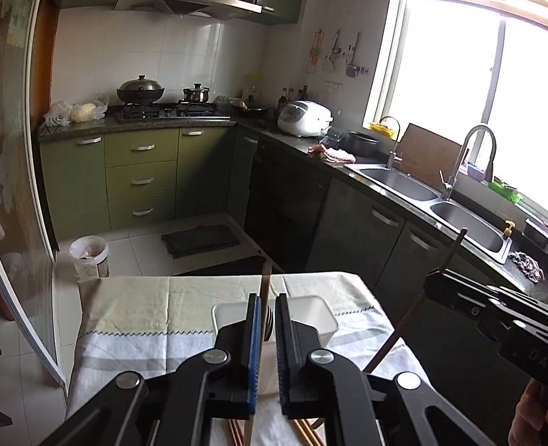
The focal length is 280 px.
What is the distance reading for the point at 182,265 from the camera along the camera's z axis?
164.9cm

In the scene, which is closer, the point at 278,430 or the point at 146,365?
the point at 278,430

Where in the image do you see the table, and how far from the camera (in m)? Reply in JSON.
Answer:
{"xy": [142, 314], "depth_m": 0.448}

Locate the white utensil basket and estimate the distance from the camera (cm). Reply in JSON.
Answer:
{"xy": [325, 321], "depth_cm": 32.4}

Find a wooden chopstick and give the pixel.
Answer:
(265, 287)

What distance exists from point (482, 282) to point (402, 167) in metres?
0.853

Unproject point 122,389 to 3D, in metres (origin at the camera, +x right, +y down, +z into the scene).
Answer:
(-0.042, 0.046, 0.059)

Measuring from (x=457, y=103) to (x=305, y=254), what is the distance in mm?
1250

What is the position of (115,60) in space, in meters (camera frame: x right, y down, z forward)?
(-1.129, -1.189, 1.518)

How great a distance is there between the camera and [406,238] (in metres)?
0.967

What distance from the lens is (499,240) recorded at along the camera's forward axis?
93.8cm

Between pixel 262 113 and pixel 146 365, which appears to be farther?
pixel 262 113

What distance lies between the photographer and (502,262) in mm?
729

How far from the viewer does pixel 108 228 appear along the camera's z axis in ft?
5.353

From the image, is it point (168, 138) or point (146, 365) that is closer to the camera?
point (146, 365)

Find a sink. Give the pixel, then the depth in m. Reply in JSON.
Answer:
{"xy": [468, 219], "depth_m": 1.078}

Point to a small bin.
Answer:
(88, 255)

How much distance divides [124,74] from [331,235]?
1.811 meters

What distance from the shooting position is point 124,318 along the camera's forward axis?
0.428 meters

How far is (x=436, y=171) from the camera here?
1.270 metres

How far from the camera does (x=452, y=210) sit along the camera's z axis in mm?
1135

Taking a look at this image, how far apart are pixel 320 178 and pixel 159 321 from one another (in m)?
1.009
